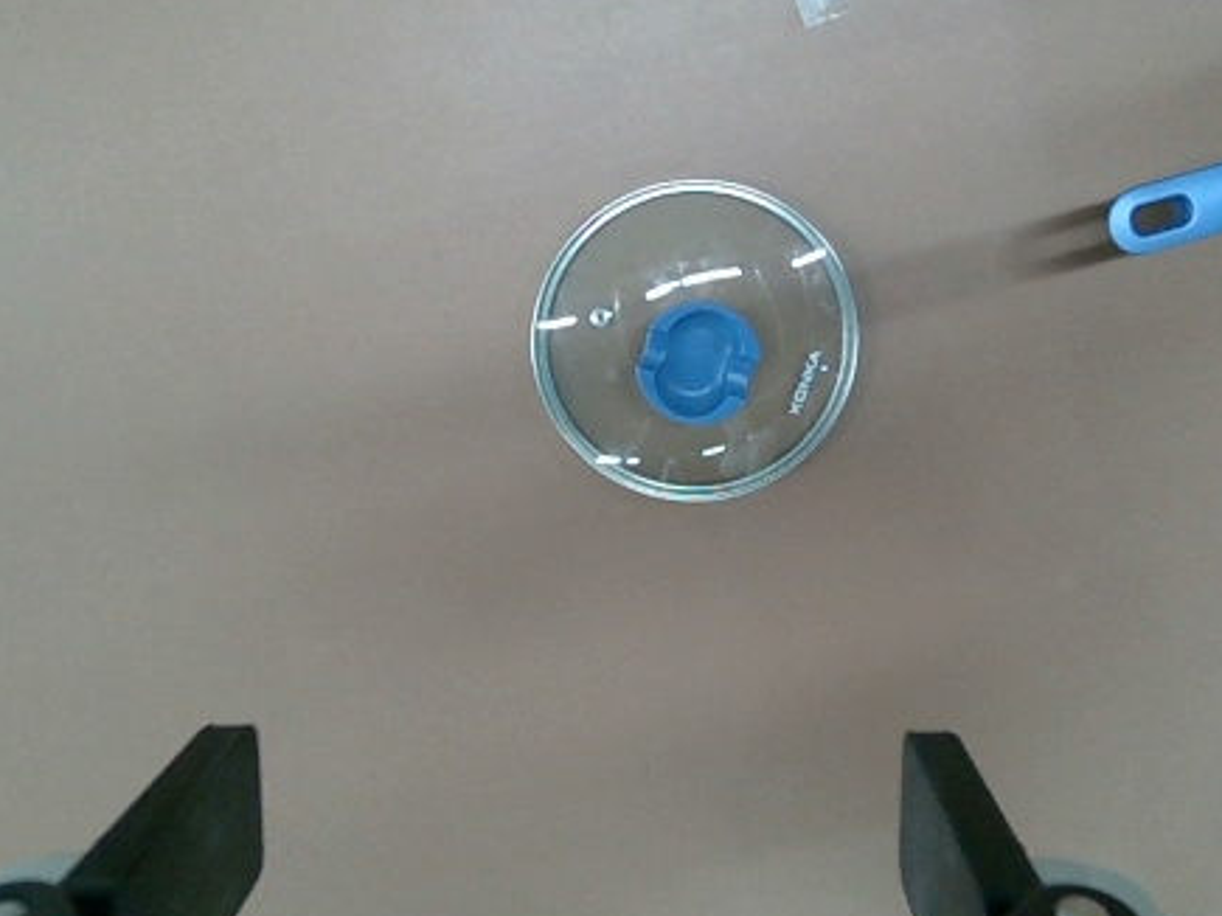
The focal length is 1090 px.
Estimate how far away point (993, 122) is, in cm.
55.4
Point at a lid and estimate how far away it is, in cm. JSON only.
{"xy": [695, 344], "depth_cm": 51.5}
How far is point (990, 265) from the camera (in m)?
0.567
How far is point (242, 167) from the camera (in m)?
0.555
